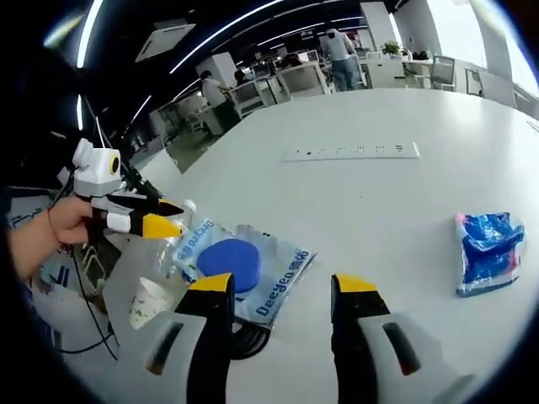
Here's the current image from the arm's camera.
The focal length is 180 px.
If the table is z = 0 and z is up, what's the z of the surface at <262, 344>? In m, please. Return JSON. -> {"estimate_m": 0.000}
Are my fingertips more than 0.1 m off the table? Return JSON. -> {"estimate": false}
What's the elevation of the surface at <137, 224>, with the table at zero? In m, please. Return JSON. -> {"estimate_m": 0.135}
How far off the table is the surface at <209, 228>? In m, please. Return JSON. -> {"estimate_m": 0.020}
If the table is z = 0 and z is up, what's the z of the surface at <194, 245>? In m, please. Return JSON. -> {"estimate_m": 0.025}
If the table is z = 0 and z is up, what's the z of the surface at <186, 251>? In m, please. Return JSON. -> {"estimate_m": 0.028}
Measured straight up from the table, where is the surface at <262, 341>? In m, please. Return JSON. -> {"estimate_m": 0.000}
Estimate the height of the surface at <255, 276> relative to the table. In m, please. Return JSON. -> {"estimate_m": 0.023}
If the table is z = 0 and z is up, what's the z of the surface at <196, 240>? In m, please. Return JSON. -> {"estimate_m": 0.025}
